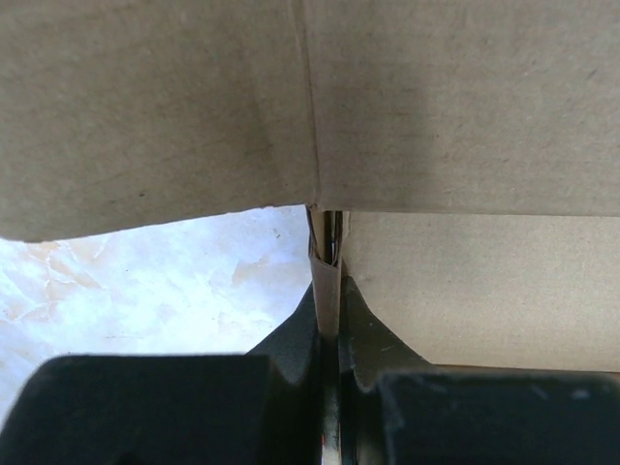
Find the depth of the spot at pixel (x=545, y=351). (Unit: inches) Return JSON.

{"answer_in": 6.4}

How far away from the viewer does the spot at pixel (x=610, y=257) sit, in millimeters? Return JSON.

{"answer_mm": 133}

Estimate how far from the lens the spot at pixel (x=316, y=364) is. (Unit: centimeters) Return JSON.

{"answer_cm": 7.5}

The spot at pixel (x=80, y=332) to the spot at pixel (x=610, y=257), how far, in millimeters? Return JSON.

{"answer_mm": 225}

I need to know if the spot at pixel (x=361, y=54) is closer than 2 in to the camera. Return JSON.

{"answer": false}

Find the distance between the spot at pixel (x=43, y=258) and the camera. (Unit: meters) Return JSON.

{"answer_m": 0.178}

